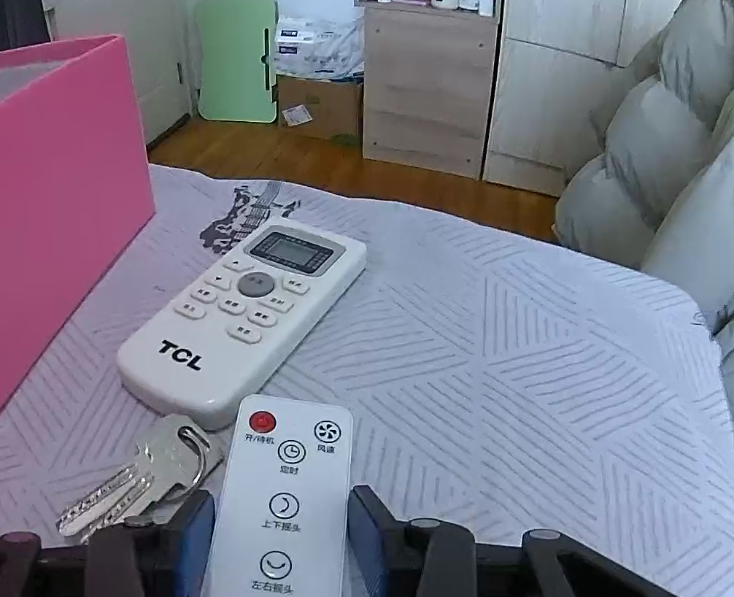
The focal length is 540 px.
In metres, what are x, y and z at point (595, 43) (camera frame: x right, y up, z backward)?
(0.760, 0.840, -1.524)

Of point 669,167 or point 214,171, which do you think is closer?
point 669,167

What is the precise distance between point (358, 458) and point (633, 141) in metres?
0.769

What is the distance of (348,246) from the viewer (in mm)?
260

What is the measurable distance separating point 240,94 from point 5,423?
2338 millimetres

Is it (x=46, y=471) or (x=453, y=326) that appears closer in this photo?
(x=46, y=471)

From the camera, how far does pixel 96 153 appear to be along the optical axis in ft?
0.755

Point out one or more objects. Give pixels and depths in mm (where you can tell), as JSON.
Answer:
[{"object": "shelf cabinet", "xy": [425, 20], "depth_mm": 1656}, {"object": "grey puffy jacket", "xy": [724, 203], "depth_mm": 499}, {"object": "green board", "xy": [236, 60], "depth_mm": 2186}, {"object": "small white remote", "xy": [283, 458]}, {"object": "white TCL remote", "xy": [243, 320], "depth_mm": 214}]

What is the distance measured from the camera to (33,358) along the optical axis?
7.98 inches

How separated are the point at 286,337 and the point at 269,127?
2221 mm

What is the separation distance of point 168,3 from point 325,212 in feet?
7.226

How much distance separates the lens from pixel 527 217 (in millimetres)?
1805

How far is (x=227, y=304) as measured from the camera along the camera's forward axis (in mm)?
219

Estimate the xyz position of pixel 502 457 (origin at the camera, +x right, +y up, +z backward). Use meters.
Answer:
(0.050, -0.056, -0.188)

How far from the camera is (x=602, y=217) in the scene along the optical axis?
808mm

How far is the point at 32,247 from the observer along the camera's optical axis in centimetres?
19.4

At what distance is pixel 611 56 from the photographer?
1.532m

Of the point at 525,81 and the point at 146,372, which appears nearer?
the point at 146,372
